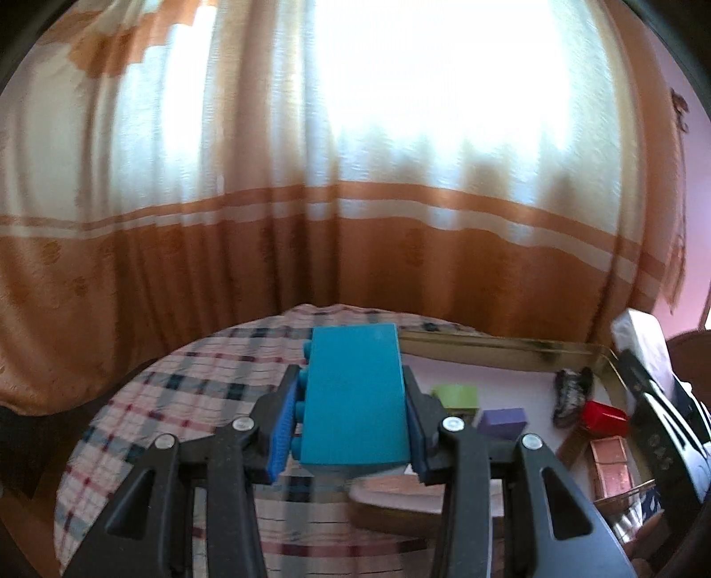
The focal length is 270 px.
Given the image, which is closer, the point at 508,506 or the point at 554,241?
the point at 508,506

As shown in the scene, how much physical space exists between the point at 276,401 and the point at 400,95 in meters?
0.50

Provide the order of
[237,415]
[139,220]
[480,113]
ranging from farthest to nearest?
1. [139,220]
2. [480,113]
3. [237,415]

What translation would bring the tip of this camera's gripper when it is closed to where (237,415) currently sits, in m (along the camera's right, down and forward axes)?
(-0.111, 0.076, 0.112)

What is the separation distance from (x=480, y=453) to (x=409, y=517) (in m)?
0.10

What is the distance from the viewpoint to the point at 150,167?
0.62 m

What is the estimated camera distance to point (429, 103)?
0.33m

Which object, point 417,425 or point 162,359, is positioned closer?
point 417,425

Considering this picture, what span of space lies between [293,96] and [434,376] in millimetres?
541

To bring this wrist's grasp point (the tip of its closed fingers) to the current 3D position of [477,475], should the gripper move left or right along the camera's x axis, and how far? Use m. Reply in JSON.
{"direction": "right", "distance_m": 0.033}

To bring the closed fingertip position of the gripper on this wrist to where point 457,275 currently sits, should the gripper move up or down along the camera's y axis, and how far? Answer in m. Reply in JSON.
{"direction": "up", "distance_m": 0.086}

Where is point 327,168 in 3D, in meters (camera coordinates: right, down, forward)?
(-0.037, -0.248, 0.451)

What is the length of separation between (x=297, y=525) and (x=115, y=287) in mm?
1132

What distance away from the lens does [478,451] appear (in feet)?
0.20

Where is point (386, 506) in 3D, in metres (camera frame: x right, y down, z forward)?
(0.022, 0.114, 0.122)

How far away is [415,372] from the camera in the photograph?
28.0 centimetres

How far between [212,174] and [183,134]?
0.672 feet

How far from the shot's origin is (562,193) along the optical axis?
35.5 cm

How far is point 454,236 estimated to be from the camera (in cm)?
40.8

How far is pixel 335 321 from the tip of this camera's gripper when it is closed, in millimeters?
258

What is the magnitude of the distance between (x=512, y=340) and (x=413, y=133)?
0.37 metres

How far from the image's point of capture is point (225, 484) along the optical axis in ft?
0.17

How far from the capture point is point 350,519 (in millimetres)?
152

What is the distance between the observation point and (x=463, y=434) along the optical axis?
0.230 ft

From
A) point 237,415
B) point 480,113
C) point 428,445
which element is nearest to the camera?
point 428,445

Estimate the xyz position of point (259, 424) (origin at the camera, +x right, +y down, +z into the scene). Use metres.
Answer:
(-0.028, 0.038, 0.077)

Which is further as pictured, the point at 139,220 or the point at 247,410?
the point at 139,220
